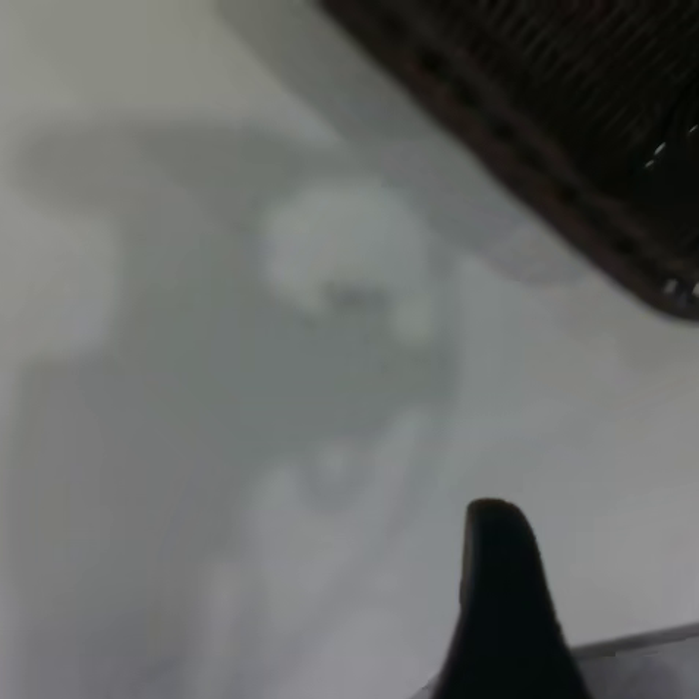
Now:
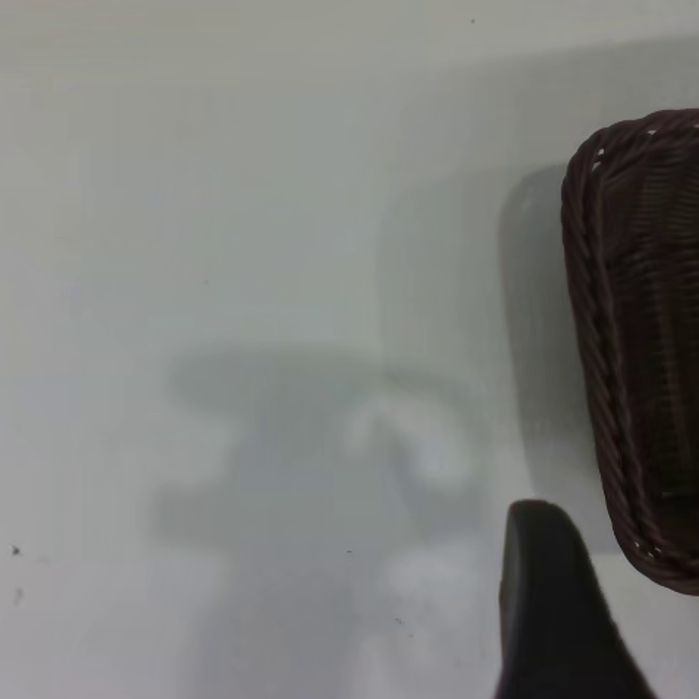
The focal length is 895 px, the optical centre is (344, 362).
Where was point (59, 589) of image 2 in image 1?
out of view
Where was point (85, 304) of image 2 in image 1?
out of view
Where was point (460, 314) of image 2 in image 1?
out of view
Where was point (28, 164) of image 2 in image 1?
out of view
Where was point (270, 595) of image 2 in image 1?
[127, 279]
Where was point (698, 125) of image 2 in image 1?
out of view
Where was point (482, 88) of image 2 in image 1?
out of view
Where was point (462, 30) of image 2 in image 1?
out of view
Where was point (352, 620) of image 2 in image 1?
[244, 311]
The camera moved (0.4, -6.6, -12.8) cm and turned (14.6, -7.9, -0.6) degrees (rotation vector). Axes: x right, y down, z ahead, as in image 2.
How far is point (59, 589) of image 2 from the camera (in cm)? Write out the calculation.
Match in image 1: out of view, so can't triangulate
Depth ~ 45.4 cm
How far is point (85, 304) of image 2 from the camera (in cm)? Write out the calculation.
Match in image 1: out of view, so can't triangulate
Depth ~ 46.7 cm
